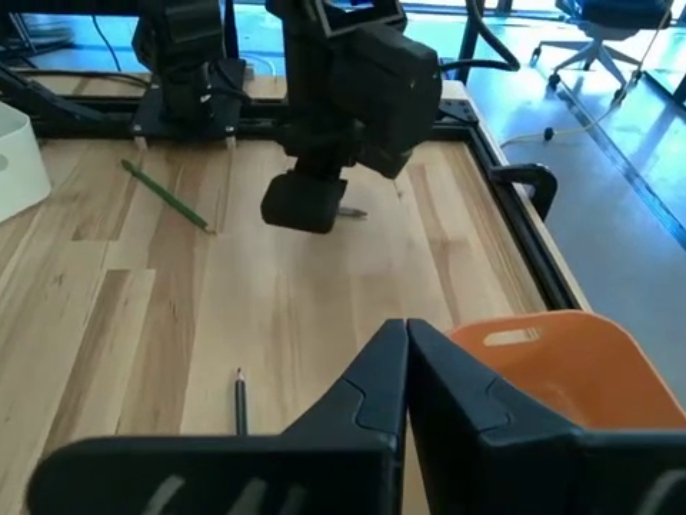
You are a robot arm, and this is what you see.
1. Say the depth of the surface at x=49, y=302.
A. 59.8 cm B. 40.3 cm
B
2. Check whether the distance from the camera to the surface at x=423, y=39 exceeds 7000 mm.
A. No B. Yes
A
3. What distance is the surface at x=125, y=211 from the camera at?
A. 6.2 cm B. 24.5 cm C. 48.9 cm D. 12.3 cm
C
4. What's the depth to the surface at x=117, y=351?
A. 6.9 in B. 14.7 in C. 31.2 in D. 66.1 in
B
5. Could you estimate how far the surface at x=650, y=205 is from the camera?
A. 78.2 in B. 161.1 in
A
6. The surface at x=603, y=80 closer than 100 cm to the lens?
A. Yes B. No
B
